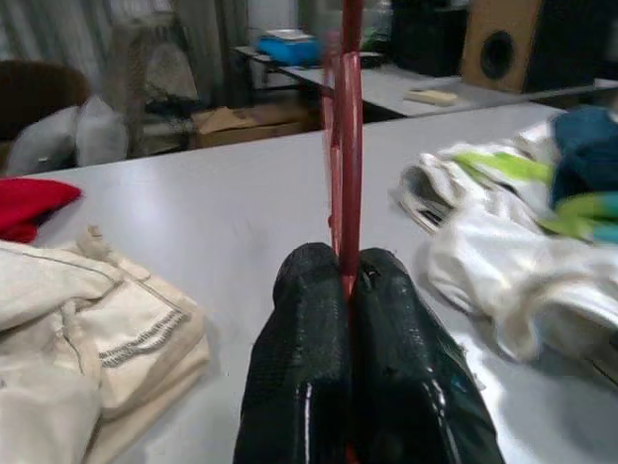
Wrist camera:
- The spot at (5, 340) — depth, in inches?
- 10.0 in
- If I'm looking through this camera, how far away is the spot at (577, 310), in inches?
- 9.0 in
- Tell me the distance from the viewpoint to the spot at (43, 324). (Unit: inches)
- 10.7 in
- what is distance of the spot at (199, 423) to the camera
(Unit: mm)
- 234 mm
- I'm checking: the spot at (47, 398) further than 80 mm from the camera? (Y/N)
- Y
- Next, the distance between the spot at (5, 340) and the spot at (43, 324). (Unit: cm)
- 2.2 cm
